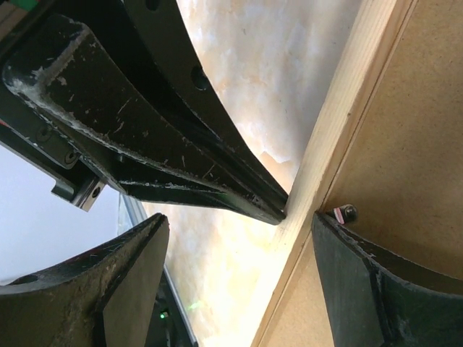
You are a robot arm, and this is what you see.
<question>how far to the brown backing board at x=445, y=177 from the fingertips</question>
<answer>Around 86 mm.</answer>
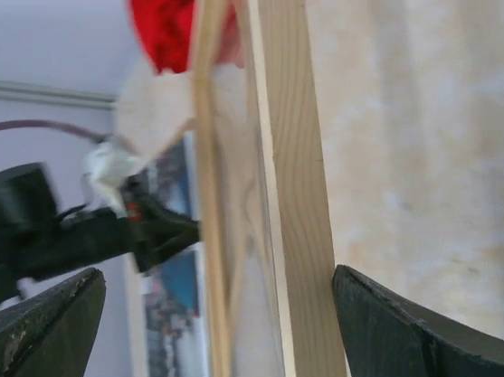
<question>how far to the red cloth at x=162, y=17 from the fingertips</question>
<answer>Around 427 mm.</answer>
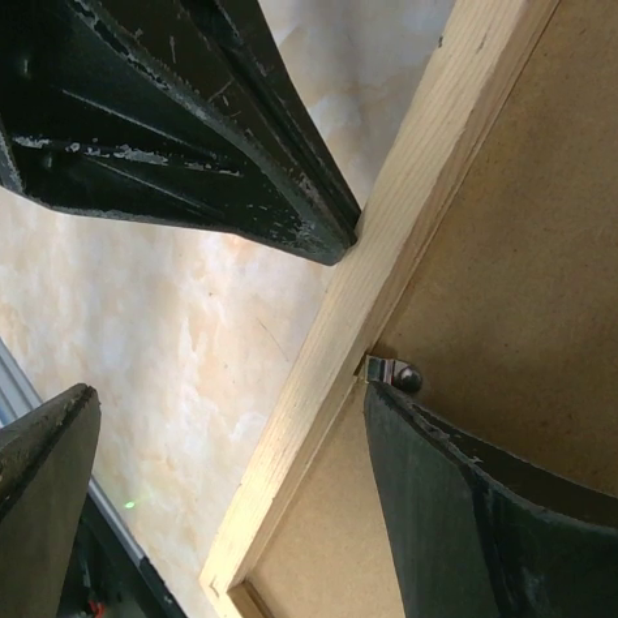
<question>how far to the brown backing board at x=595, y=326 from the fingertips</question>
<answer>Around 84 mm.</answer>
